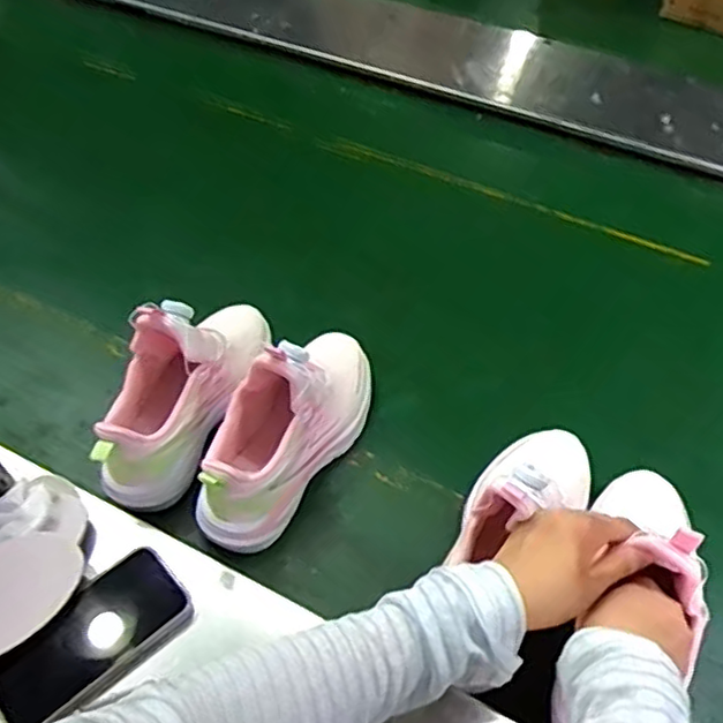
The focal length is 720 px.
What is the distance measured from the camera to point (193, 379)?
2.076 ft

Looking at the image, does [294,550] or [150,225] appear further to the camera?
[150,225]

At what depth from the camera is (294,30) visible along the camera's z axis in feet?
4.099

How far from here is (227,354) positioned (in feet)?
2.304

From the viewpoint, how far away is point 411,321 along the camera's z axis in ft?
2.810

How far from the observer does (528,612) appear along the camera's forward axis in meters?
0.483

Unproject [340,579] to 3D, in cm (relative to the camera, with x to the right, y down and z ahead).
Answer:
(-1.9, 19.8, 65.5)

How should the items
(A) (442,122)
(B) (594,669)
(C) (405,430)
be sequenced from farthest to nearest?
(A) (442,122) > (C) (405,430) > (B) (594,669)

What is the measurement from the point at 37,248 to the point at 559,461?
65.9cm

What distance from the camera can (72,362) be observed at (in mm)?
794

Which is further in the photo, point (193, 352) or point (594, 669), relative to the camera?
point (193, 352)

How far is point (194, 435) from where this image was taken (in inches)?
26.37

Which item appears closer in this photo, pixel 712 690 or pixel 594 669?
pixel 594 669

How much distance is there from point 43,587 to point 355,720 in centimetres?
26.8

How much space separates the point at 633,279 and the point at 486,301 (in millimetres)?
186

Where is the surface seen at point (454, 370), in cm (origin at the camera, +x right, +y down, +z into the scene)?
(11.3, 1.1, 87.3)

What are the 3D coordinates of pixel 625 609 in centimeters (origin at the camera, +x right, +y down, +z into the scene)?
(18.1, 17.0, 49.5)

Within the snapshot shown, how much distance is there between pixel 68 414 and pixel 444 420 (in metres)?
0.427

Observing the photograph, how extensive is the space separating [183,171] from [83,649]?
2.121 feet

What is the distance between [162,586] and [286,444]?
0.494 ft

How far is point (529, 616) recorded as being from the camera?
484mm

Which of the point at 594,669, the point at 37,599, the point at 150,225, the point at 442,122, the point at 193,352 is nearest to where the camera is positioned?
the point at 594,669

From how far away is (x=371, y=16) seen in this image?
4.228 ft
